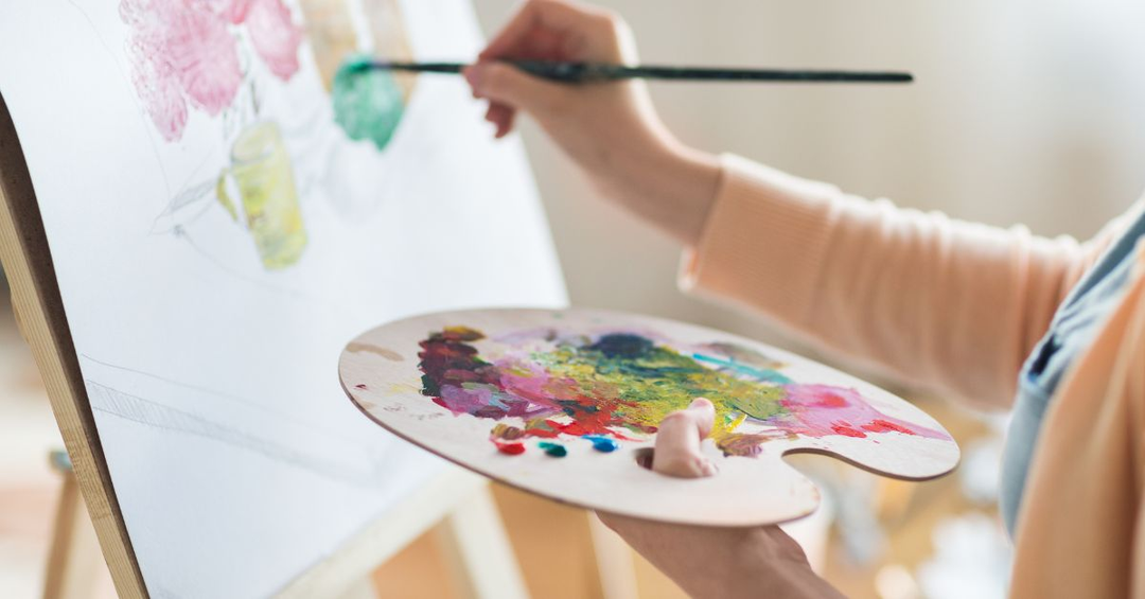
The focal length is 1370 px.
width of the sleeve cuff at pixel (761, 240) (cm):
7.4
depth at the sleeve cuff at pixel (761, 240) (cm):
72.6
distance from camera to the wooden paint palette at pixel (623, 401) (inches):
21.4
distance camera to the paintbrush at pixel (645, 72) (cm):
66.5
